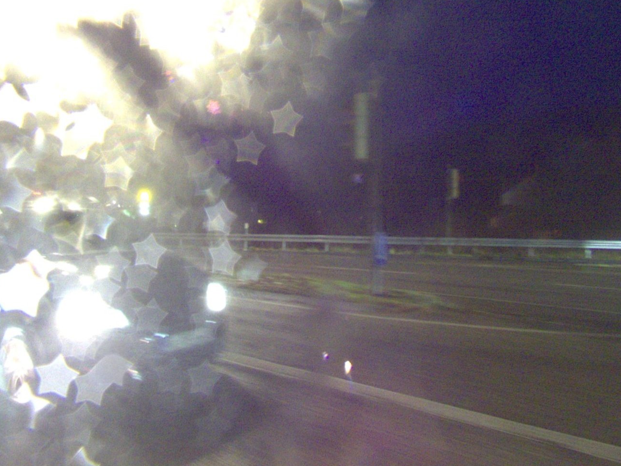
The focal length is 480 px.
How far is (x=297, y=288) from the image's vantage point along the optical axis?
28.8ft

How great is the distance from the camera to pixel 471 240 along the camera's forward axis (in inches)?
793

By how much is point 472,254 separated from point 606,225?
26.2 feet

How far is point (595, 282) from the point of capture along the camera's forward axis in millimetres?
11543

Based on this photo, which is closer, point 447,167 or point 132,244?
point 132,244

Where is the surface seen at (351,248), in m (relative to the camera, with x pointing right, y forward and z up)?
(1.78, 21.96, -0.64)

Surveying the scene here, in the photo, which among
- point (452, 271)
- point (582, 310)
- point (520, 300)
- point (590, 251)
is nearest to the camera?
point (582, 310)

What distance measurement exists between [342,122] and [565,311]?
4490 mm

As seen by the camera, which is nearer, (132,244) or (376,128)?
(132,244)

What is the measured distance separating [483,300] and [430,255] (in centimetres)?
1170

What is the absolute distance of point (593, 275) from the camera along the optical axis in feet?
43.4

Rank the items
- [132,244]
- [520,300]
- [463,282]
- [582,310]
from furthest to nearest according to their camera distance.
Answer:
[463,282]
[520,300]
[582,310]
[132,244]

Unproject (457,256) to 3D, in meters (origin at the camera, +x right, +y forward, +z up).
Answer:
(5.77, 20.11, -0.90)

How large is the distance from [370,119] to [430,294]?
3.23 m

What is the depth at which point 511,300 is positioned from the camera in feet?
28.9

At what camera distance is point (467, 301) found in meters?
8.65

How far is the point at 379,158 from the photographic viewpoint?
27.5 ft

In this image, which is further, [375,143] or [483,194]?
[483,194]

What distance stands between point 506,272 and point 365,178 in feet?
22.3

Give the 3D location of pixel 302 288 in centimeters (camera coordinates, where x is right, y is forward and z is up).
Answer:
(-16, 874, -98)

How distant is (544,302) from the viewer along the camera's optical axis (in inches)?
339

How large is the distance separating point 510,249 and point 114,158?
17.9m

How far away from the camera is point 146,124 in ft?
7.28
